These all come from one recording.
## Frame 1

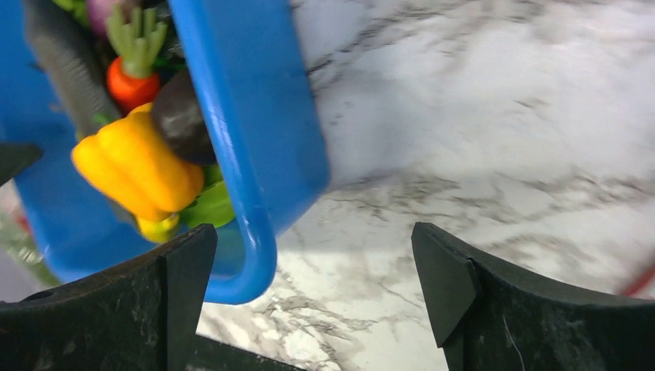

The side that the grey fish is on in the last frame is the left.
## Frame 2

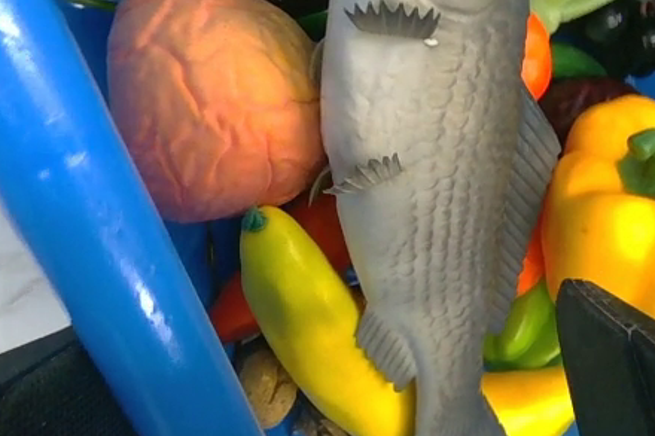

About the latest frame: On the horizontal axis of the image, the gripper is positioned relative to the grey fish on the left.
